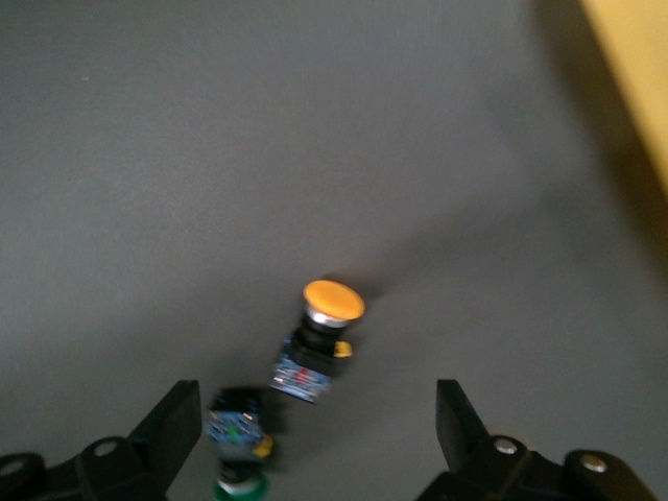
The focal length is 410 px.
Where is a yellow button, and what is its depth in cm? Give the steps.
Position in the image: (335, 300)
Edges: (304, 289), (363, 309)
Span in pixels = √((363 − 304)² + (309 − 289)²) = 62 px
Real span ≈ 4.0 cm
Depth = focal length × real span ÷ span in pixels = 410 × 4.0 ÷ 62 = 26.5 cm
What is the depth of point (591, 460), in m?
0.10
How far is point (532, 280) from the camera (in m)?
0.27
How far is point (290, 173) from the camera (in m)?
0.26
